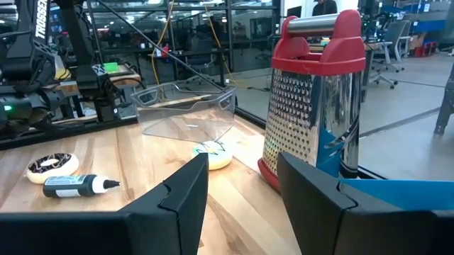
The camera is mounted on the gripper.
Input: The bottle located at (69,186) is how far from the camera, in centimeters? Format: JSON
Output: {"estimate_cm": 37.0}
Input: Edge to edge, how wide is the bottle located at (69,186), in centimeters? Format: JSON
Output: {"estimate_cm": 3.3}
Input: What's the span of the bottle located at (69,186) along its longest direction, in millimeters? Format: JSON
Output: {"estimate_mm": 119}
